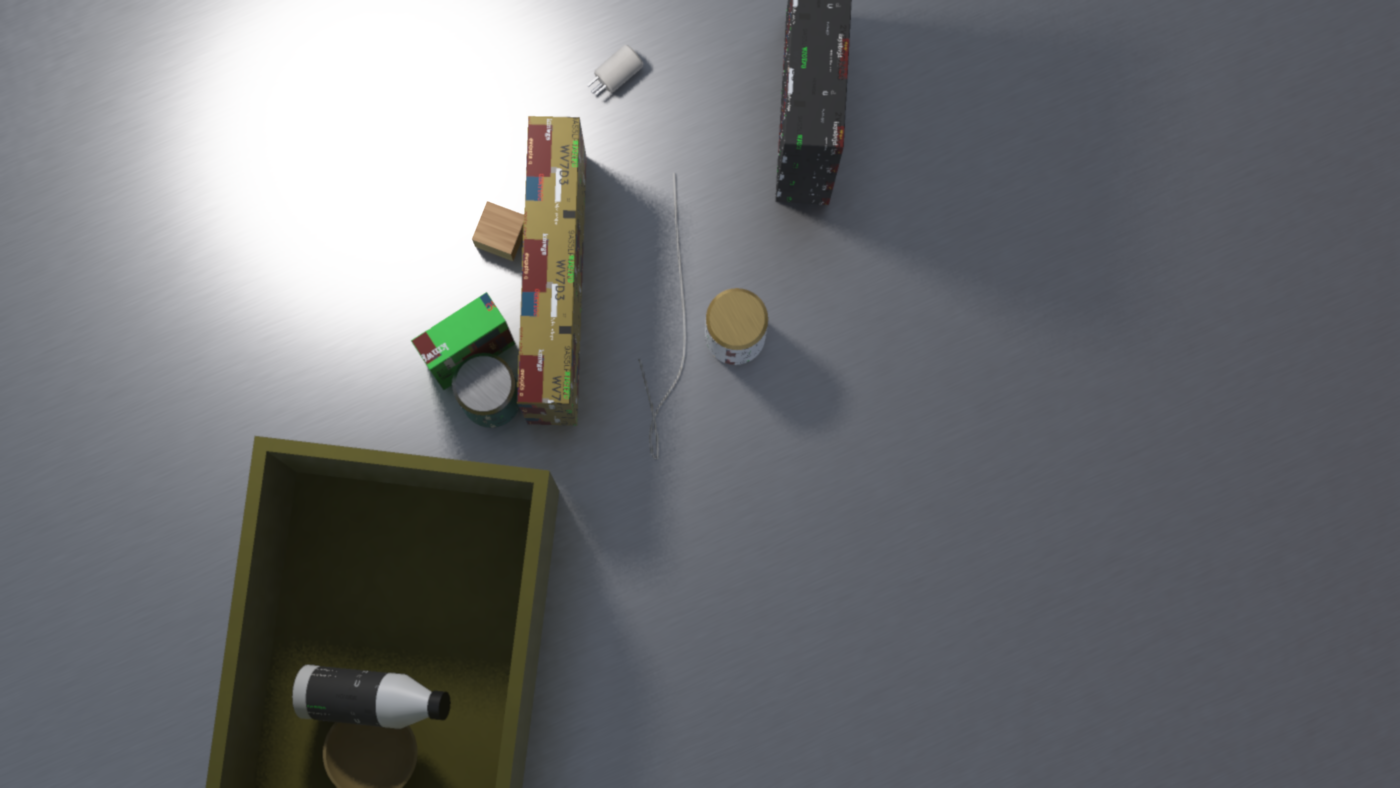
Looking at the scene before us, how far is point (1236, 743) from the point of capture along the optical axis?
298.1 centimetres

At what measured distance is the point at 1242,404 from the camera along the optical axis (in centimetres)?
302.8

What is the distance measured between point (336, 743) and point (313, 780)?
2.43 inches

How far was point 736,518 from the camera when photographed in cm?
301.0

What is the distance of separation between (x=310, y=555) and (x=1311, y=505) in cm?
108.8

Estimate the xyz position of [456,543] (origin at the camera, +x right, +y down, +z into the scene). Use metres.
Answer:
(-0.264, 0.162, 3.002)

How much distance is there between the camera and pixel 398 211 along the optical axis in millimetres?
3051

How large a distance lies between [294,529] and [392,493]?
11.3 centimetres

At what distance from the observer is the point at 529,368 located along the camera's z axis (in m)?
2.835

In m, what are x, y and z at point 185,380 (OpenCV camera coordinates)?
(-0.562, -0.015, 3.027)

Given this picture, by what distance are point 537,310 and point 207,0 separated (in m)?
0.570

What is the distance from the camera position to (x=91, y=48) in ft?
10.082

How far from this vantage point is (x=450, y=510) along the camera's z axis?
3.007 meters

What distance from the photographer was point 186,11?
3079 mm
